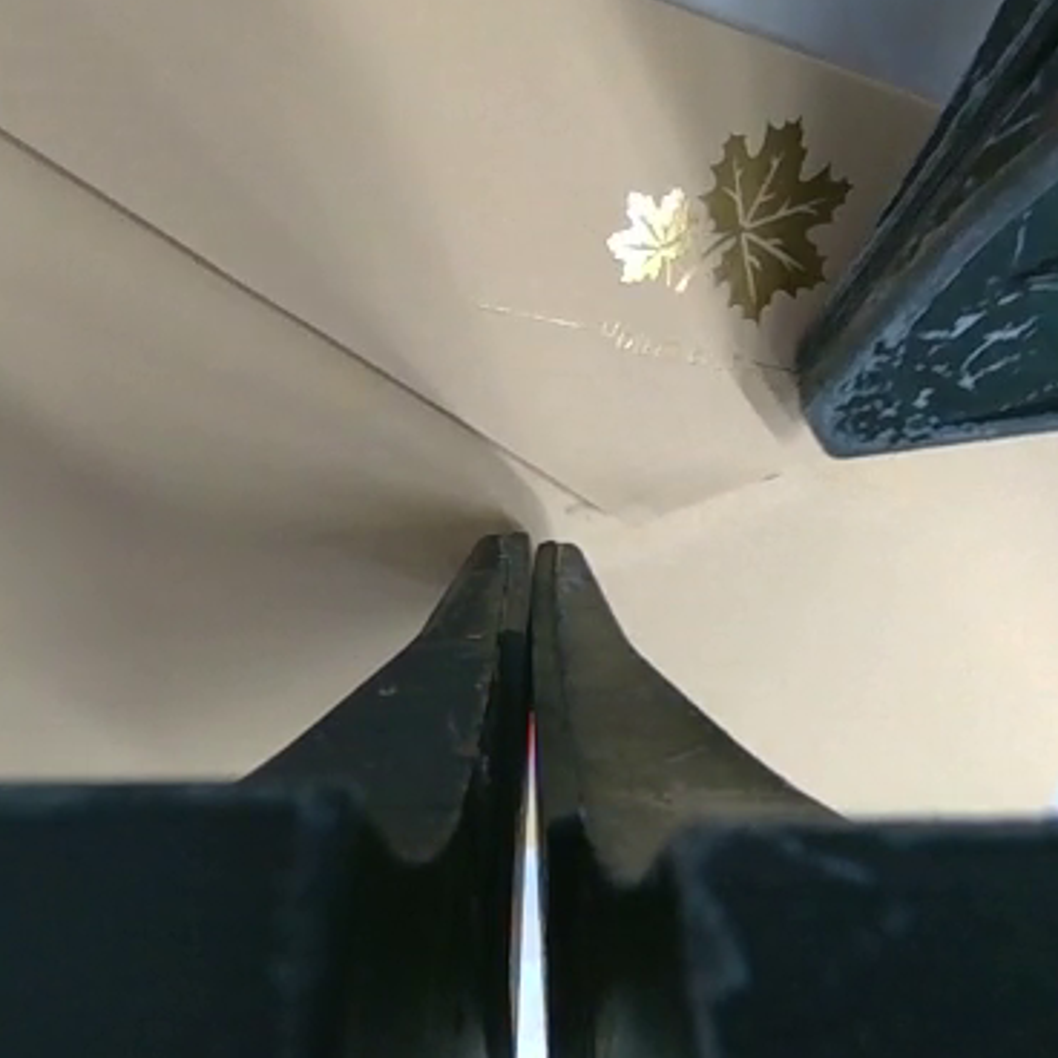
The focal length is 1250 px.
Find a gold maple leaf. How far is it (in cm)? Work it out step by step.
Position in the image: (769, 205)
Opposite edges: (707, 248), (835, 177)
Size in the image = √((835 - 707)² + (248 - 177)²) = 146 px
Actual size ≈ 1.9 cm
Depth = focal length × actual size / size in the image = 1250 × 1.9 / 146 = 16.3 cm
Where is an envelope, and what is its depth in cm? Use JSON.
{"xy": [185, 242], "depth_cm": 12.5}
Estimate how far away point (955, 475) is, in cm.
18.1
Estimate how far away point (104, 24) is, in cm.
11.5
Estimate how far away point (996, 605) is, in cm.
19.5
